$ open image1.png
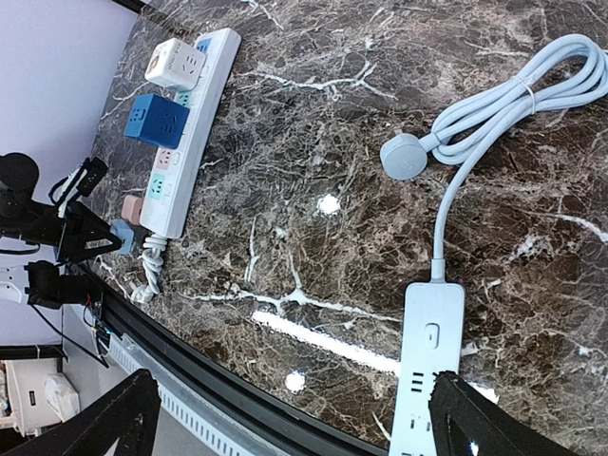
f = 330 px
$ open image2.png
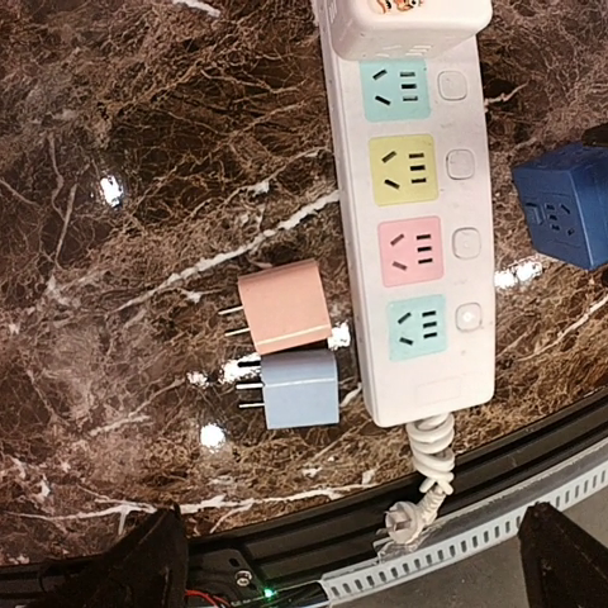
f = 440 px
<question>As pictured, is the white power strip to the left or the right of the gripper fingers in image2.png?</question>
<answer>right</answer>
